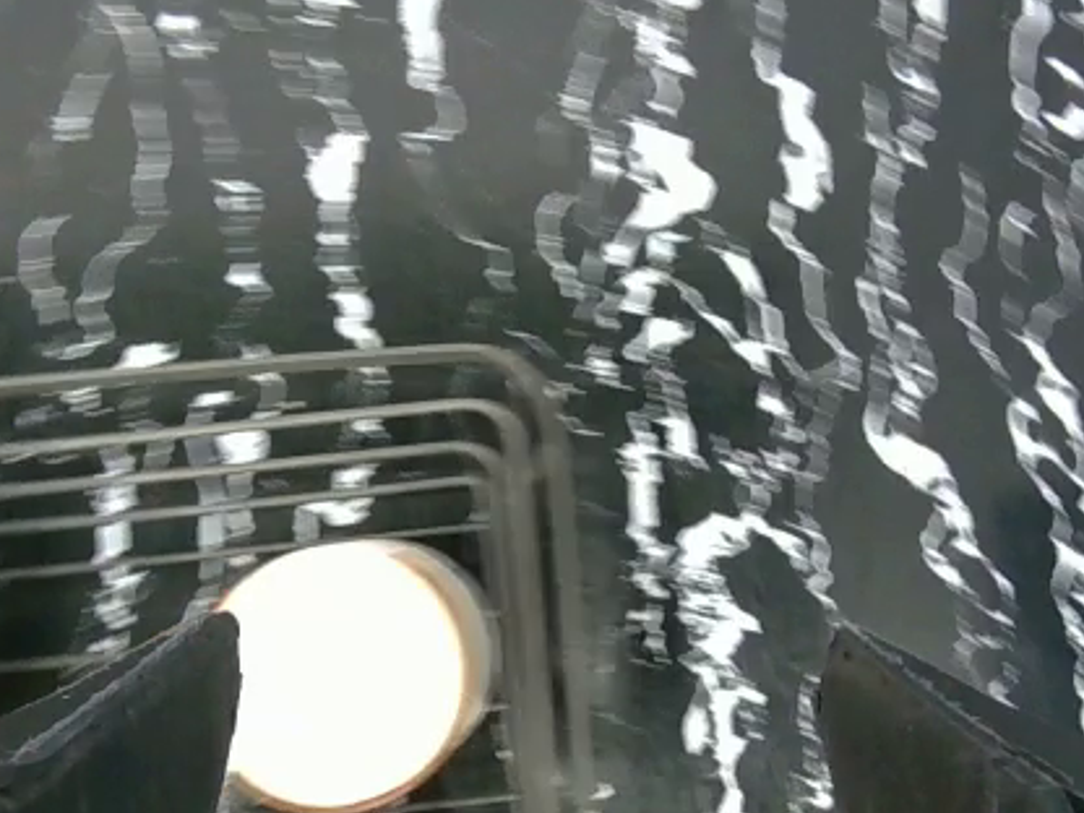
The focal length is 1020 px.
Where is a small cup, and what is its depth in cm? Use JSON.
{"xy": [355, 676], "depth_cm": 25.2}
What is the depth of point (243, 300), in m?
0.37
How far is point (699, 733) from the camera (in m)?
0.36
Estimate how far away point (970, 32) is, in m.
0.40
